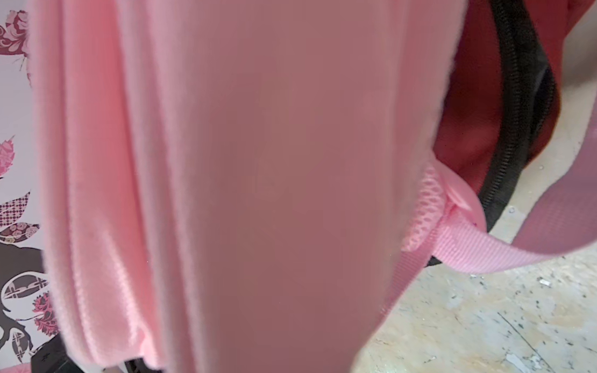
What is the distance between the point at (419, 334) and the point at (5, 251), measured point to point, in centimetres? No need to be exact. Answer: Roughly 68 centimetres in a straight line.
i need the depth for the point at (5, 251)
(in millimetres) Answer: Somewhere near 584 millimetres.
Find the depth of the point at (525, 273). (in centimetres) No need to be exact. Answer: 24 centimetres, roughly.
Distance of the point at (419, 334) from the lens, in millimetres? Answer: Approximately 319 millimetres.
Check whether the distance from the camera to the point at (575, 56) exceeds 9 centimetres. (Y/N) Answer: Y
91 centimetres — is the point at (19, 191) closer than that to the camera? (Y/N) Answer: Y
